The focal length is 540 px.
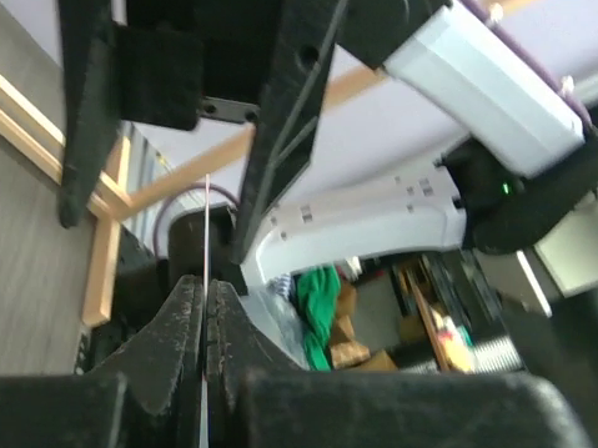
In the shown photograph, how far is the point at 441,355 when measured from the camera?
9.933ft

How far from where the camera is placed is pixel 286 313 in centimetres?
97.5

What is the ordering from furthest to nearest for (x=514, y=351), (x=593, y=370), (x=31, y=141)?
(x=514, y=351), (x=593, y=370), (x=31, y=141)

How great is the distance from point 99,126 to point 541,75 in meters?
0.32

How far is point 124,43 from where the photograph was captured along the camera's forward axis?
0.23m

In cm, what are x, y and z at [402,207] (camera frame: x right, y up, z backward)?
(8.4, 1.4, -47.1)

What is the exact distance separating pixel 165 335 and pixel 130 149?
25.65 inches

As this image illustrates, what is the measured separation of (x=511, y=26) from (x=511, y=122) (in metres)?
0.41

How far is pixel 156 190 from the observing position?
1.791 ft

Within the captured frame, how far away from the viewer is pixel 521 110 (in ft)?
1.29

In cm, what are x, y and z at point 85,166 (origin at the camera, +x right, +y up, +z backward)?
(-8.5, 2.3, -20.6)

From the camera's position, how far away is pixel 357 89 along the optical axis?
50.8 cm

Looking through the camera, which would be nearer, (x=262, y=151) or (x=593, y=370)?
(x=262, y=151)

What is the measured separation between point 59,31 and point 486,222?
1.227ft

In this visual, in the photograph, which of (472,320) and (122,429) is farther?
(472,320)

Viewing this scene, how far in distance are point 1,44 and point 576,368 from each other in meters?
3.94

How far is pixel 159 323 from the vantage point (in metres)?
0.10

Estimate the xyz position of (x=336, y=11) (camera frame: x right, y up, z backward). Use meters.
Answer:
(0.013, 0.078, -0.201)

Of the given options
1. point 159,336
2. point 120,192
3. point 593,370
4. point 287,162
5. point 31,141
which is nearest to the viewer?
point 159,336

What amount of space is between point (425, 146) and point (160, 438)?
791mm

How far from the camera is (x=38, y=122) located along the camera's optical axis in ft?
1.53

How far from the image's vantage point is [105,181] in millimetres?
527

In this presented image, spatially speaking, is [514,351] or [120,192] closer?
[120,192]
